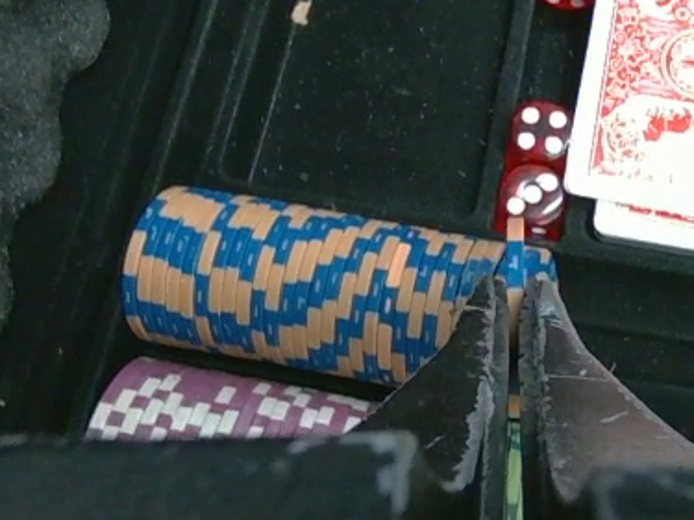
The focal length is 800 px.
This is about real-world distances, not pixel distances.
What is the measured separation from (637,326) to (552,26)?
0.309 feet

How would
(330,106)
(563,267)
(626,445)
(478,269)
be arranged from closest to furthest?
(626,445) < (478,269) < (563,267) < (330,106)

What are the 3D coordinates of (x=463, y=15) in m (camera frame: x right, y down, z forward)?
(0.036, -0.076, 0.242)

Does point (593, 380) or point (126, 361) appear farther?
point (126, 361)

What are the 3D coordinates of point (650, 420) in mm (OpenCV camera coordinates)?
(32, 17, 81)

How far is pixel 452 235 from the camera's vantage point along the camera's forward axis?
196mm

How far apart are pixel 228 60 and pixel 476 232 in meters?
0.082

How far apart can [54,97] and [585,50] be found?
0.143 metres

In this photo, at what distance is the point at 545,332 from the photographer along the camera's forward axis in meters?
0.112

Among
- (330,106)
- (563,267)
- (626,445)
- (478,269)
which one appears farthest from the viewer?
(330,106)

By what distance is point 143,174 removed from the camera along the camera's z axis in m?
0.211

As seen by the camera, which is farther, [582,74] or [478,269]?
[582,74]

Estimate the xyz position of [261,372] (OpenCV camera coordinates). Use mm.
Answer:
(-20, 28, 209)

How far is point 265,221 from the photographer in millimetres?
198

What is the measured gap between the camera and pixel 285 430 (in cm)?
18.6

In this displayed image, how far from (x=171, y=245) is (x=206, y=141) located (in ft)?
0.126

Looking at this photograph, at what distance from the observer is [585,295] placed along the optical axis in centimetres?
21.0

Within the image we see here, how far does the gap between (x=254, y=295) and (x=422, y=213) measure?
0.159ft

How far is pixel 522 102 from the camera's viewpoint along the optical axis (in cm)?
22.5

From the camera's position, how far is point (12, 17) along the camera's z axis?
0.655 ft

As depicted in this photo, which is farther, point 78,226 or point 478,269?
point 78,226

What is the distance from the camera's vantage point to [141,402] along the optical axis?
192mm

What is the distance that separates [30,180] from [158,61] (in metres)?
0.042
